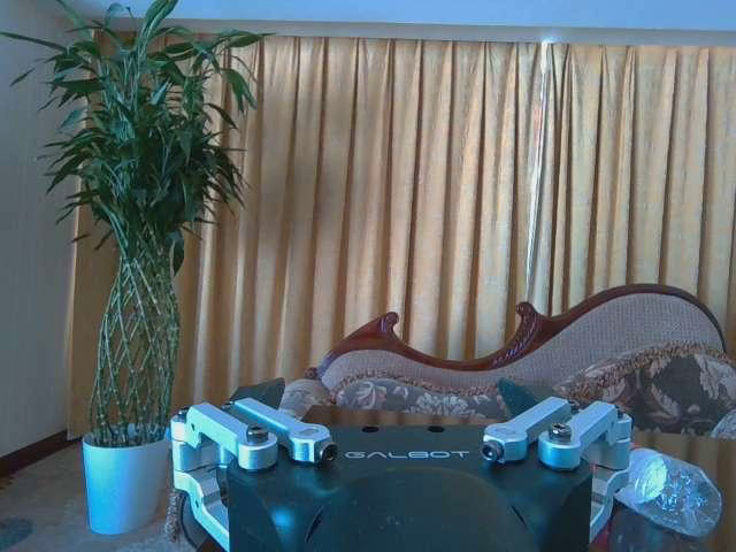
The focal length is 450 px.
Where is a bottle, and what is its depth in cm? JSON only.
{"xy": [668, 489], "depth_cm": 40.4}
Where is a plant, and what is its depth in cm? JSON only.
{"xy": [142, 146], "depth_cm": 170.0}
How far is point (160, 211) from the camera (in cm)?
178.5
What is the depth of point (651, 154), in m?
2.406
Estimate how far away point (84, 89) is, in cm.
172.4
